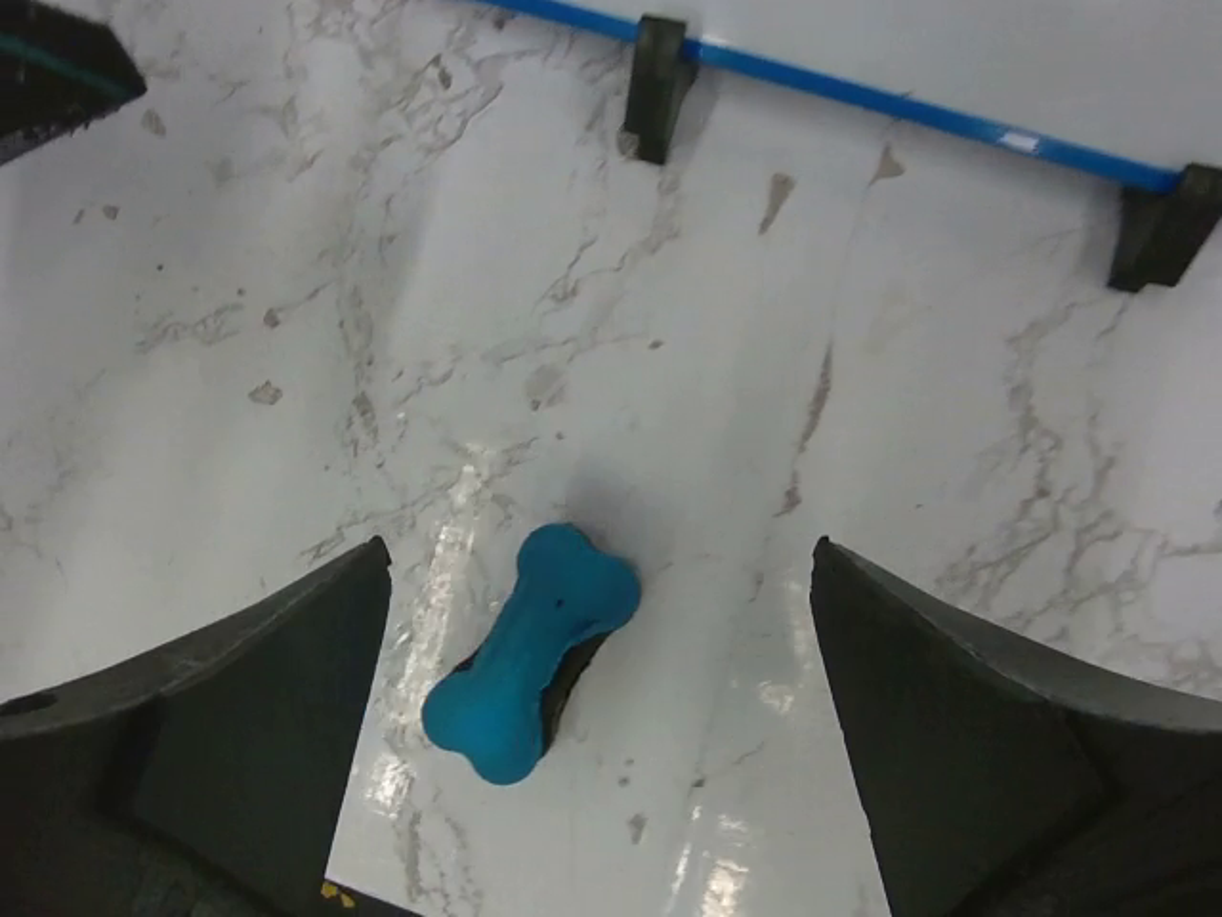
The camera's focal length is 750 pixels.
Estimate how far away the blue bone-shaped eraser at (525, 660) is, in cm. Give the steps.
True size ≈ 6.5 cm
Opposite edges: (466, 755), (596, 549)
Size in pixels = √((596 - 466)² + (755 - 549)²) = 244 px
Depth = focal length × true size / size in pixels = 750 × 6.5 / 244 = 20.0 cm
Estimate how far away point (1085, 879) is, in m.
0.068
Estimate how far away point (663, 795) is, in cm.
22.7
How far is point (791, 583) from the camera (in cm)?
22.8
